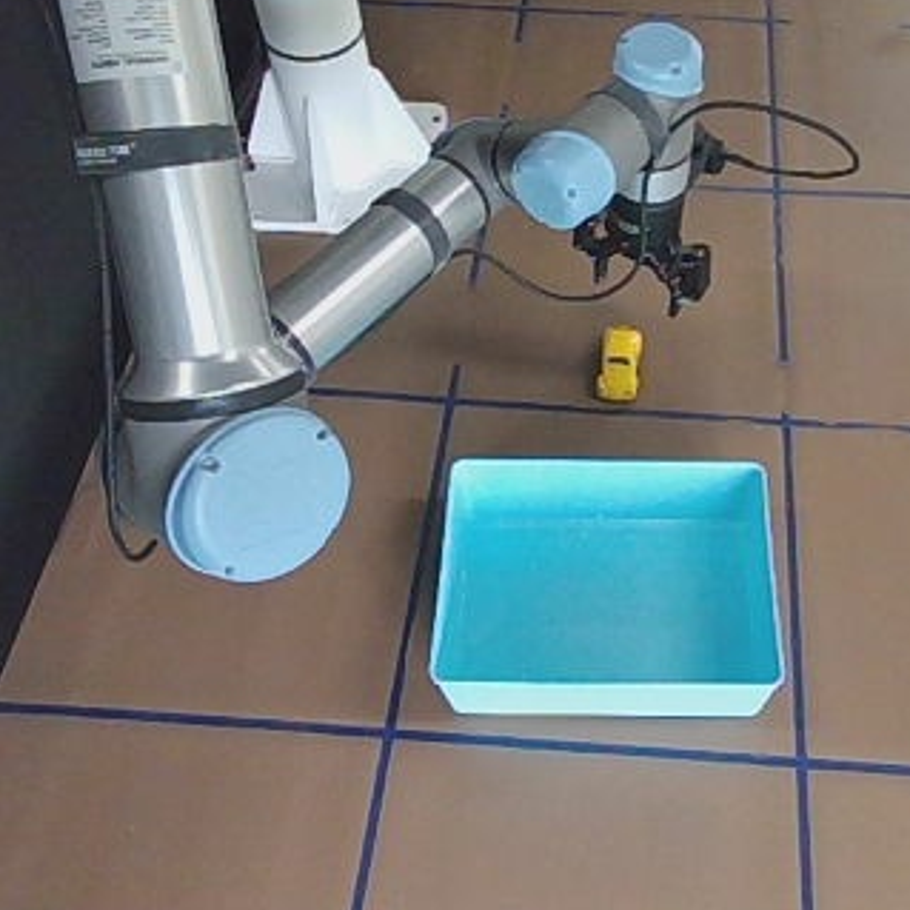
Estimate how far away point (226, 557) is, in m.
0.654
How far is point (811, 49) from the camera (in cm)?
165.2
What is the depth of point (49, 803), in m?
0.986
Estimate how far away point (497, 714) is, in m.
1.031
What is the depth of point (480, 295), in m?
1.357
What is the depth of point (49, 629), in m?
1.088
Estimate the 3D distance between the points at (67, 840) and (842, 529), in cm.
82.6
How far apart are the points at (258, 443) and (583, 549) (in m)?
0.538
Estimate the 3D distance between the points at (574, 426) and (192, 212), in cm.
65.6
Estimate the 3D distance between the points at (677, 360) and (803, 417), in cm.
16.8
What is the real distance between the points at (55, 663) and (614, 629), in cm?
56.6
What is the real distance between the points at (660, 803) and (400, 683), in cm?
28.1
